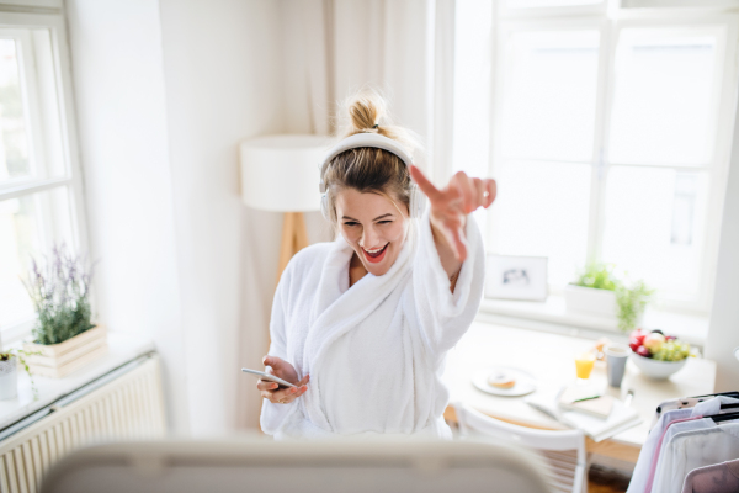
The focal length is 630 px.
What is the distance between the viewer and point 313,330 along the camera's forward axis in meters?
1.31

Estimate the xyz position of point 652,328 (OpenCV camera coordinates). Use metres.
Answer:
(1.15, 0.33, 2.57)

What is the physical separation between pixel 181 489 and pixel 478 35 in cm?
260

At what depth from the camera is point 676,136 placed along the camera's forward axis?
2.59m

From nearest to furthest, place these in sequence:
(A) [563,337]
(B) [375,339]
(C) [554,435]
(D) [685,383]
(B) [375,339] < (C) [554,435] < (D) [685,383] < (A) [563,337]

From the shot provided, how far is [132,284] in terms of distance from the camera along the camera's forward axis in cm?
234

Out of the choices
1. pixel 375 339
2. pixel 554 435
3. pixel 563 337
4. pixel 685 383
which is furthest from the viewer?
pixel 563 337

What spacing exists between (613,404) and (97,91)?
202 centimetres

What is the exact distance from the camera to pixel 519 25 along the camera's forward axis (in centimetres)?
267

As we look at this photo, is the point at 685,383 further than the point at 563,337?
No

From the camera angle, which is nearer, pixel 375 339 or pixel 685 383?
pixel 375 339

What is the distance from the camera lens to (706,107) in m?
2.52

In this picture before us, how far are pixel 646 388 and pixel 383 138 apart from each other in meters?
1.51

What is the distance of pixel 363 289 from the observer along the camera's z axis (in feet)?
4.23

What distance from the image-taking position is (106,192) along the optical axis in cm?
228

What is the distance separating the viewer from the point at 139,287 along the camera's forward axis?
2.33 metres

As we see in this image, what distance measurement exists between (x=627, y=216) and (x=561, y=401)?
1049 mm

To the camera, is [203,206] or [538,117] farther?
[538,117]

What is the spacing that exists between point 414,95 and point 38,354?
162cm

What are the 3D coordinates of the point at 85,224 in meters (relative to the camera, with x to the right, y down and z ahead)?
(-1.05, -0.08, 2.33)

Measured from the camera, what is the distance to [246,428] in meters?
2.79

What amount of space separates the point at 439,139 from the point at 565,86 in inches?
23.8

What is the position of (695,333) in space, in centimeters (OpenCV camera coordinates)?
(129, 34, 251)
